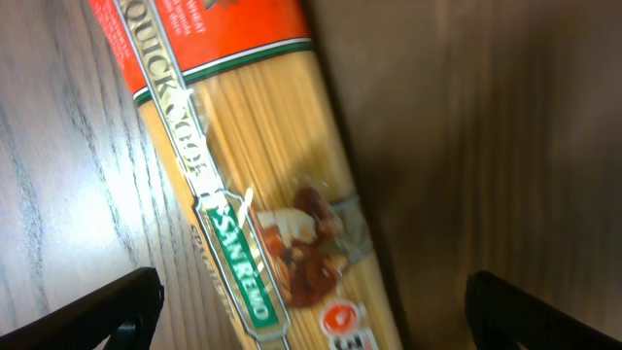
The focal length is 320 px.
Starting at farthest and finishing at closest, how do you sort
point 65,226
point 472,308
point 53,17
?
point 65,226 → point 53,17 → point 472,308

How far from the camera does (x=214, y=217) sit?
5.79 inches

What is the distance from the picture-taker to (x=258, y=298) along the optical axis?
0.155 m

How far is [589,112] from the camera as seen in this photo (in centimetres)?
17.2

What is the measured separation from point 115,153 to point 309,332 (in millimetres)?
141

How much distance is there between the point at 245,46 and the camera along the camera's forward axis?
5.25 inches

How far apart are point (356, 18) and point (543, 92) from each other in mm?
109

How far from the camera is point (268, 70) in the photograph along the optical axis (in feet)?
0.455

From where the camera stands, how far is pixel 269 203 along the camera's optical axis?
14.6 cm

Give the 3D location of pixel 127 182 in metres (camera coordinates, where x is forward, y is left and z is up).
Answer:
(0.174, 0.103, -0.004)

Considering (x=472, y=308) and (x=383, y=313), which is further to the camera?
(x=383, y=313)

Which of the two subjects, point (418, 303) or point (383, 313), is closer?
point (383, 313)

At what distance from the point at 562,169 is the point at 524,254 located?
54 millimetres

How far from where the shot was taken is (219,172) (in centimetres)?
14.3

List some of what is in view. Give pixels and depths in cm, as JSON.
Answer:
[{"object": "packet", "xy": [254, 195], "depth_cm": 14.5}]

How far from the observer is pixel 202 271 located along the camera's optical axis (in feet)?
0.609

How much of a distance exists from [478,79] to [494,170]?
5.2 centimetres

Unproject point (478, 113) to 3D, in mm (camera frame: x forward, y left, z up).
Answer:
(171, -90, 34)
